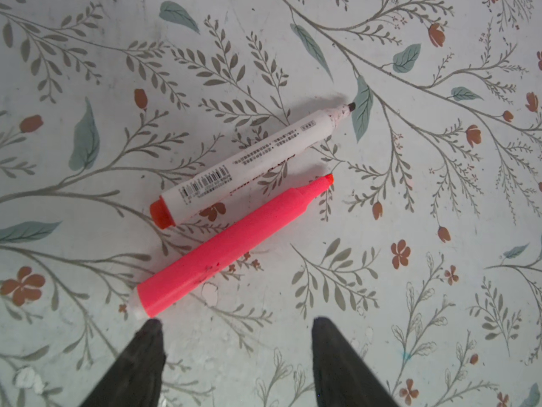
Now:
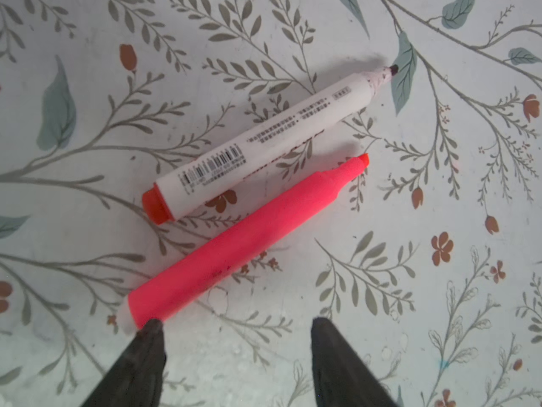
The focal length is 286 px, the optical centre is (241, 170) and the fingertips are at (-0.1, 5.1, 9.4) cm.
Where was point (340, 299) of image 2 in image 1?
[313, 296]
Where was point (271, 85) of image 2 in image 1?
[253, 119]
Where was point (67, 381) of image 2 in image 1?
[85, 359]
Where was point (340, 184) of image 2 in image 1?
[310, 198]
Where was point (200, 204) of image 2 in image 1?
[196, 213]
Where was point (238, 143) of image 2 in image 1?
[225, 165]
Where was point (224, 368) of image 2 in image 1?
[215, 352]
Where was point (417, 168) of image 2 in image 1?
[376, 185]
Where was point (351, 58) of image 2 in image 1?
[318, 97]
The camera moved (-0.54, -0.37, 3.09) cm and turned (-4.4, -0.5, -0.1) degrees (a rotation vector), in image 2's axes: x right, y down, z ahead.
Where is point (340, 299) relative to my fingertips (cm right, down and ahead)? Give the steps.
In image 1: (313, 296)
Lens distortion: small
With the camera's turn undone = (313, 296) rotated by (4.4, 0.5, 0.1) degrees = (313, 271)
Disparity in y = 271 - 299 = -28 px
Pixels from centre = 271 - 170 = 101 px
Depth = (focal length * move down - pixels from centre * move ahead) / disparity = (286 * (-0.37) - 101 * 3.09) / (-28) = (-105.82 - 312.09) / (-28) = -417.91 / (-28) = 14.9 cm
Right of the camera ~ 5.2 cm
Down from the camera ~ 6.3 cm
From the fingertips = (right, down, depth) - fingertips = (5.2, 6.3, 14.9) - (-0.1, 5.1, 9.4) = (5.3, 1.2, 5.5) cm
Between the fingers? no
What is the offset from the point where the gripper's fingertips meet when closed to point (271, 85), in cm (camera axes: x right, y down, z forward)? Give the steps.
In image 1: (253, 119)
Lens distortion: small
With the camera's turn undone = (253, 119) rotated by (4.4, 0.5, 0.1) degrees = (256, 96)
Disparity in x = 256 - 271 = -15 px
Pixels from centre = 256 - 241 = 15 px
Depth = (focal length * move right - pixels from centre * move ahead) / disparity = (286 * (-0.54) - 15 * 3.09) / (-15) = (-154.44 - 46.35) / (-15) = -200.79 / (-15) = 13.4 cm
Right of the camera ~ 1.4 cm
Down from the camera ~ -3.7 cm
From the fingertips = (right, down, depth) - fingertips = (1.4, -3.7, 13.4) - (-0.1, 5.1, 9.4) = (1.5, -8.8, 4.0) cm
Between the fingers? no
